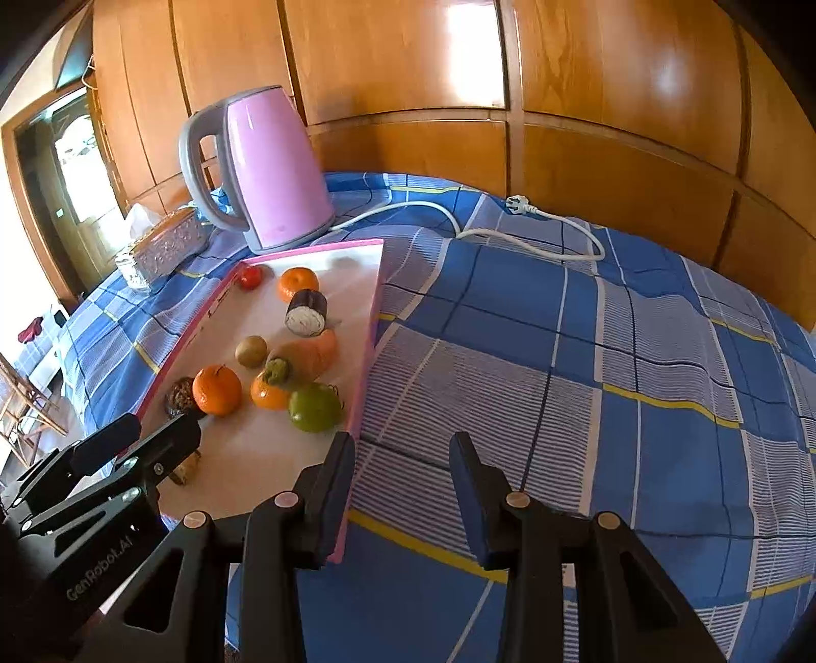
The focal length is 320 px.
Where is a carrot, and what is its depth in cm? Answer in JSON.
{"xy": [299, 362], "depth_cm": 16.2}
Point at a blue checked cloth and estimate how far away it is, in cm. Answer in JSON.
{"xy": [636, 385], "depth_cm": 19.8}
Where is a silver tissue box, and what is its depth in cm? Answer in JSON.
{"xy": [179, 235], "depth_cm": 44.3}
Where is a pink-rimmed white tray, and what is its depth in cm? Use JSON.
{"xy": [253, 452], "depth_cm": 19.0}
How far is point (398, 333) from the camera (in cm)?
25.9
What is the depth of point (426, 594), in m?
0.125
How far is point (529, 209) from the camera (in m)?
0.406
